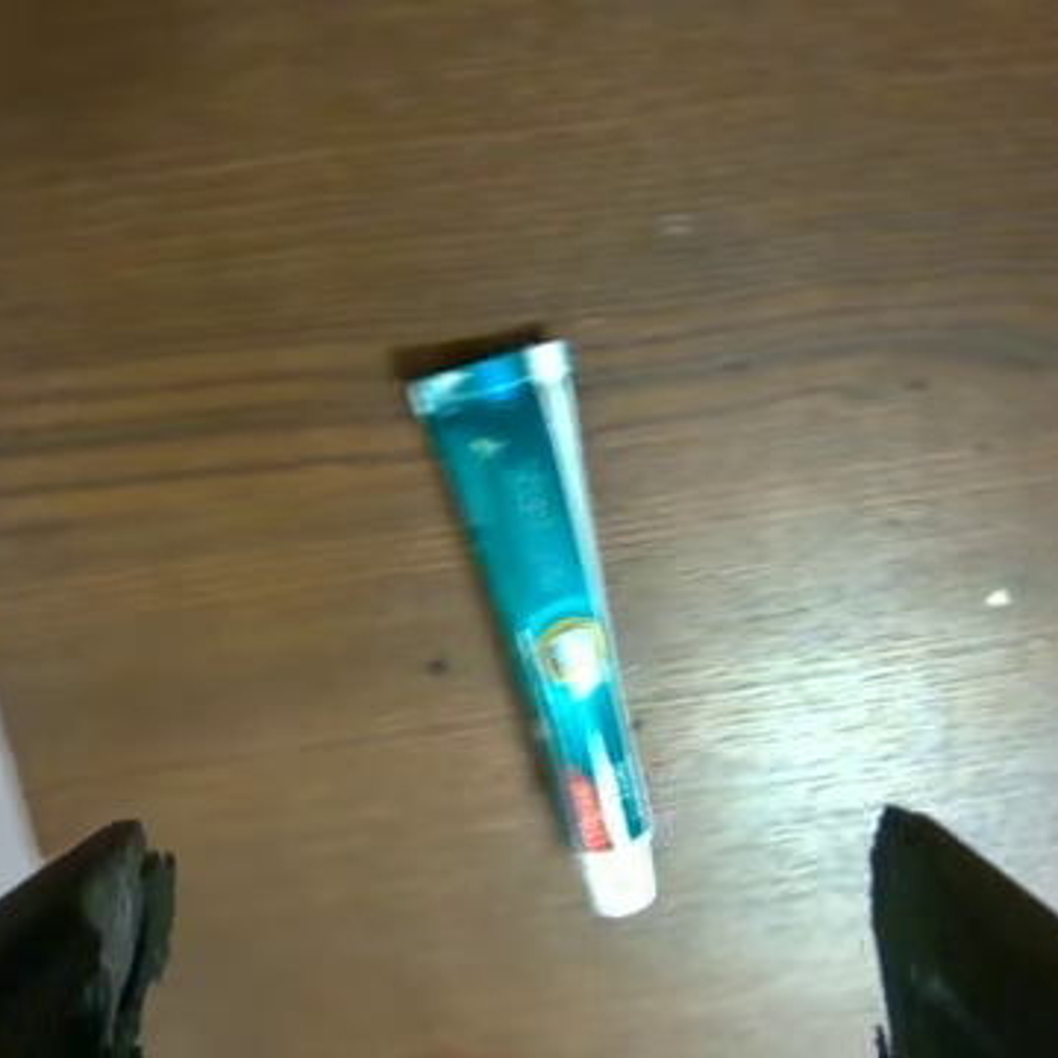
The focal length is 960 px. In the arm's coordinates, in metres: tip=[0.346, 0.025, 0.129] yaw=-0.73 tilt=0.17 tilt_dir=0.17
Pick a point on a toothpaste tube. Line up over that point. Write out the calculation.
Toothpaste tube: at (498, 409)
Going straight down, the gripper lands at: (422, 501)
Gap right in the picture ≈ 0.017 m
Gap up in the picture ≈ 0.023 m
Picture right, in the arm's axes = (cos(yaw), sin(yaw)) = (cos(-0.73), sin(-0.73)) = (0.745, -0.667)
Picture up, in the arm's axes = (-sin(yaw), cos(yaw)) = (0.667, 0.745)
Move = gap right · picture right + gap up · picture up = 0.017 · (0.745, -0.667) + 0.023 · (0.667, 0.745) = (0.028, 0.006) m
New position = tip + move = (0.346, 0.025) + (0.028, 0.006) = (0.374, 0.031) m
Distance to move = √(0.028² + 0.006²) = 0.029 m
Lined up to begin with (within 0.02 m)? 0.029 ≥ 0.02, so no
